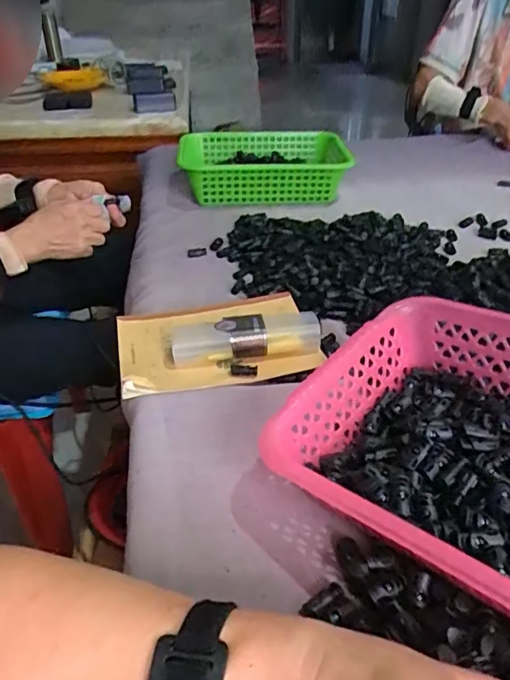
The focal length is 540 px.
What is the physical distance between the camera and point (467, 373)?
0.462 metres

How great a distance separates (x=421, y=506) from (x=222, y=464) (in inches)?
6.52

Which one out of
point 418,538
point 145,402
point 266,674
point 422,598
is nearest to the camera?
point 266,674

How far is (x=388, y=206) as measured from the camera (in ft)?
3.423

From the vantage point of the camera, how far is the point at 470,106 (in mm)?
1224

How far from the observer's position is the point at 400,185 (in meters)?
1.140

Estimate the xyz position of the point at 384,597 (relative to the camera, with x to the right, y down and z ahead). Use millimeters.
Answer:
(79, 158, 331)

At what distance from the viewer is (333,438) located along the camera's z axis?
0.427 m

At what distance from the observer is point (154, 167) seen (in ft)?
3.601

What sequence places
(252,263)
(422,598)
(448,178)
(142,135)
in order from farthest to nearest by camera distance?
(142,135) → (448,178) → (252,263) → (422,598)

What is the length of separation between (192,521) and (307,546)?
0.086 metres

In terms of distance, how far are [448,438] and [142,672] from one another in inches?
9.94

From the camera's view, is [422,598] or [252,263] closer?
[422,598]

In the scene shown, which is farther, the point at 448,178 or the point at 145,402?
the point at 448,178

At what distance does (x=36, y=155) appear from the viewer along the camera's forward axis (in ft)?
5.581

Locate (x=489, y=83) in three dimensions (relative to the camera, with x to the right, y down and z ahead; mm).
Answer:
(551, -603, 1267)

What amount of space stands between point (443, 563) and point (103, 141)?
166.1 centimetres

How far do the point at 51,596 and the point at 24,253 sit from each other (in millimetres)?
550

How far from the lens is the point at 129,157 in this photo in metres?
1.699

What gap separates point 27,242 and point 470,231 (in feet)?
2.187

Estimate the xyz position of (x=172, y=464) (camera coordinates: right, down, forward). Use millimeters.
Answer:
(-68, 103, 446)

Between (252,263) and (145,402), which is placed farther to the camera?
(252,263)

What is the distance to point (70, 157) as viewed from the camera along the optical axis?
5.671 ft
